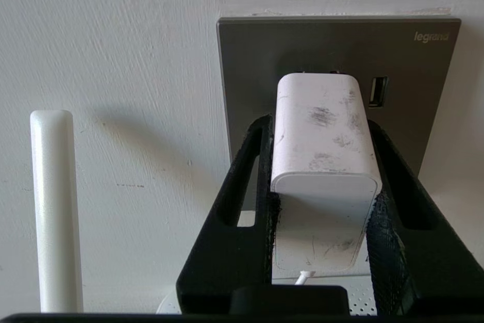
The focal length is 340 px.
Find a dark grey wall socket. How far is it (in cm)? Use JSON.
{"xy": [391, 51], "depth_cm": 12.2}
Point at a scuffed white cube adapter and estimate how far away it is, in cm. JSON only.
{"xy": [325, 171], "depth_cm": 8.9}
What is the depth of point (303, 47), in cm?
12.0
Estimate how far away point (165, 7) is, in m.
0.118
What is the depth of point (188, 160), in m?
0.151
